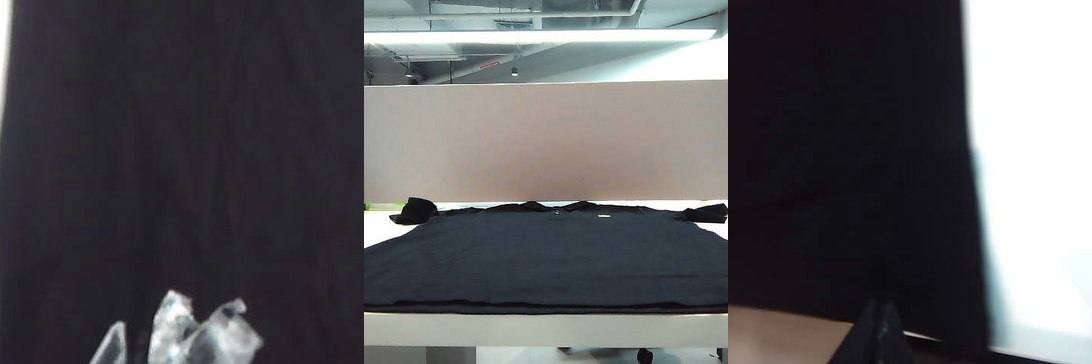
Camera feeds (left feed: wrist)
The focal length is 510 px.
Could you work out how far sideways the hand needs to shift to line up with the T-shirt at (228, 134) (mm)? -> right: 32mm
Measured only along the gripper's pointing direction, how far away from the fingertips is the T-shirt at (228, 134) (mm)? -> 172mm
